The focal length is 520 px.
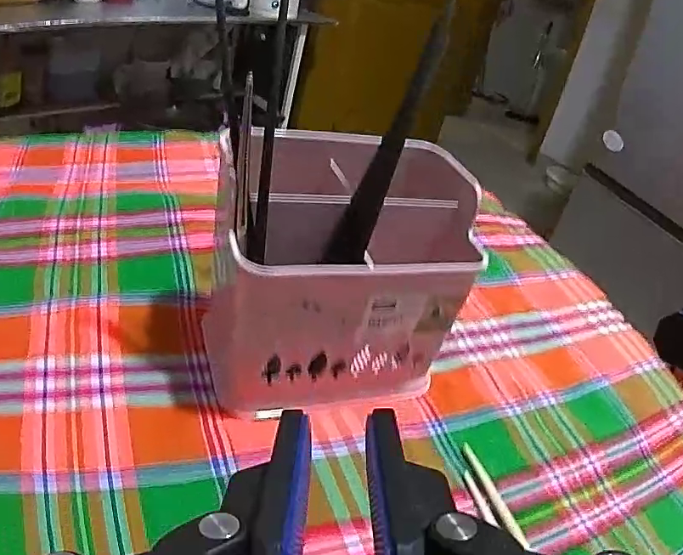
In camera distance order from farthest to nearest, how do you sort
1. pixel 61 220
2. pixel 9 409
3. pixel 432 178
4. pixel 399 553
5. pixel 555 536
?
pixel 61 220
pixel 432 178
pixel 555 536
pixel 9 409
pixel 399 553

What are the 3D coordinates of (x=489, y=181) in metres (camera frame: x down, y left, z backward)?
(-0.512, -0.786, -2.670)

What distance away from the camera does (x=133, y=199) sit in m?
0.45

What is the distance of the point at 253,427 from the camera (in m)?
0.30

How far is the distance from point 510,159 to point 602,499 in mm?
3003

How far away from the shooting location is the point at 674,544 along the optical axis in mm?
272

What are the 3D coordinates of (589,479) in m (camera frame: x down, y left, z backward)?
(0.139, -0.171, -0.313)

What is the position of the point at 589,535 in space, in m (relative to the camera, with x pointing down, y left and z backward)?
(0.163, -0.158, -0.275)

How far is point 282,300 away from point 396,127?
0.363 feet

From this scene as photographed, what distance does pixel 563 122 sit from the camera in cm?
293.7

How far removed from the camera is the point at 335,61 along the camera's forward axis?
1.67 metres

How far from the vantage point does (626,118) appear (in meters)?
1.11

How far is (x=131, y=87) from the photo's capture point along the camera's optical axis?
148.1 centimetres

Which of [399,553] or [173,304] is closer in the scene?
[399,553]

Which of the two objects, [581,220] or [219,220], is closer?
[219,220]

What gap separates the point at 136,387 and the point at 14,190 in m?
0.27

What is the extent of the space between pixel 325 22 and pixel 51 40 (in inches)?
32.64

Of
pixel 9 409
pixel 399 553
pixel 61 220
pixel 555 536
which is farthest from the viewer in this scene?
pixel 61 220

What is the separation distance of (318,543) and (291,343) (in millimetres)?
109

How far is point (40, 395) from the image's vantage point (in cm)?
26.6

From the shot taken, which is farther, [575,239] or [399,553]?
[575,239]

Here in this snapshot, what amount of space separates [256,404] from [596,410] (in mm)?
260

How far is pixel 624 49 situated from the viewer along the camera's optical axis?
2.45m
